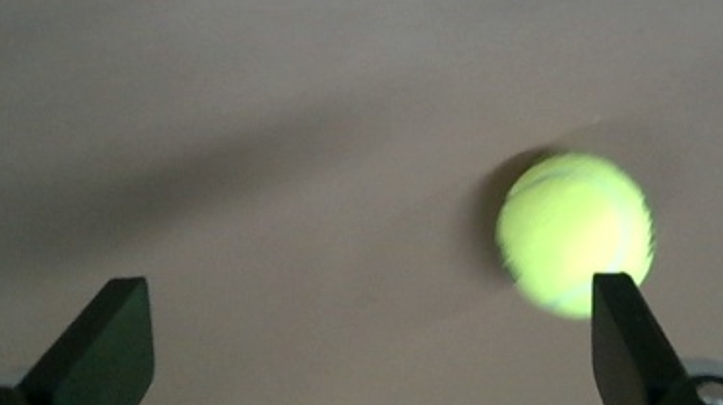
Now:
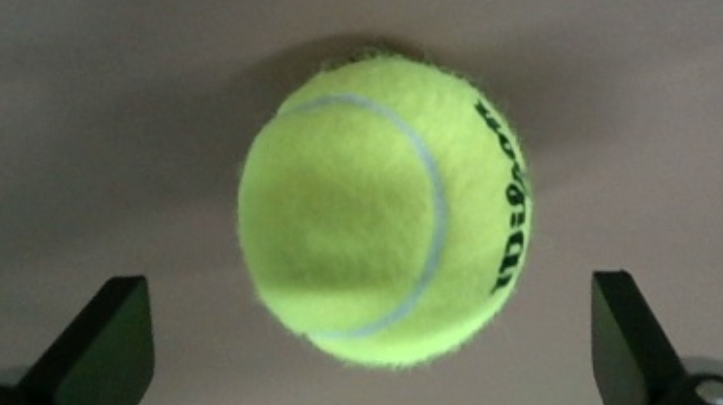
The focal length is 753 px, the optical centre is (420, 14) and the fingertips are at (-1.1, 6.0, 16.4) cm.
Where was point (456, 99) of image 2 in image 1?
[614, 170]
